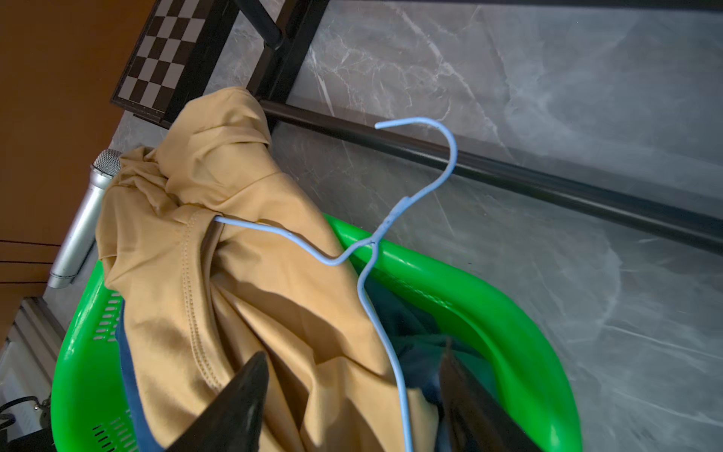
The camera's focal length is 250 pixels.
**Question:** Could you tell me how far apart pixel (307, 260) and pixel (485, 179) really are, in mm? Leave out the unit.
**Answer:** 153

**Question:** Of pixel (485, 179) and pixel (446, 377), which is a longer way from the camera?
**Answer:** pixel (485, 179)

**Question:** Pixel (272, 421) closer than 60 mm to the lens?
**Answer:** No.

**Question:** depth of pixel (509, 210)
Report lengths in mm. Leave out the unit.
**Answer:** 217

**Question:** From where this photo was taken, how far away is pixel (63, 20), in mm? Leave out the unit.
**Answer:** 416

**Question:** Who's closer to the camera, pixel (391, 115) or pixel (307, 260)?
**Answer:** pixel (307, 260)

